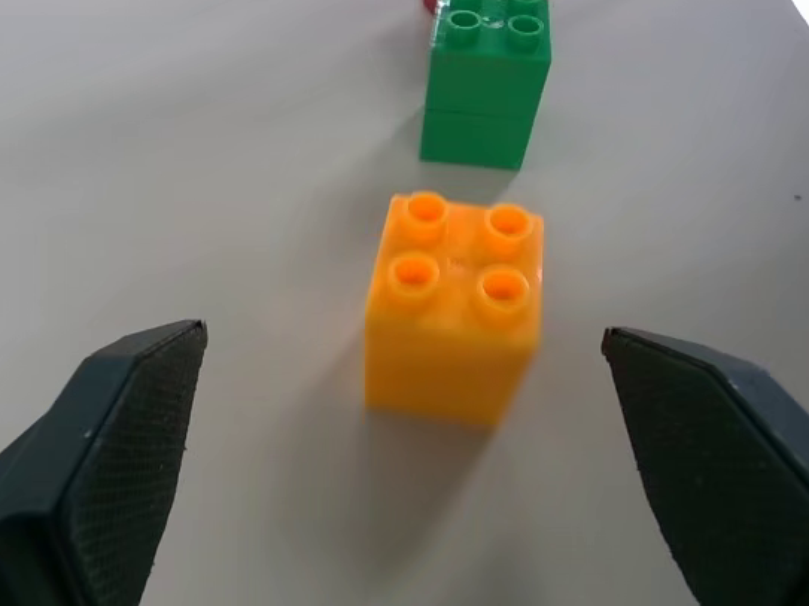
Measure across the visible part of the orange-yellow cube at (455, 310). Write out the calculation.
Real size ≈ 3.1 cm
Edge pixels: (368, 298), (539, 323)
Apparent size = √((539 - 368)² + (323 - 298)²) = 173 px
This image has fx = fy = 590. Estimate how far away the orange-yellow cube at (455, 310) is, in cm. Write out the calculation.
Depth = focal length × real size / apparent size = 590 × 3.1 / 173 = 10.6 cm
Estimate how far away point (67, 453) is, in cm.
6.0
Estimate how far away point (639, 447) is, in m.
0.091
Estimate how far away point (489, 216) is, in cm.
11.6
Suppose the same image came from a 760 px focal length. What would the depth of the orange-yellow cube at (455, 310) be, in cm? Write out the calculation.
Depth = focal length × real size / apparent size = 760 × 3.1 / 173 = 13.6 cm
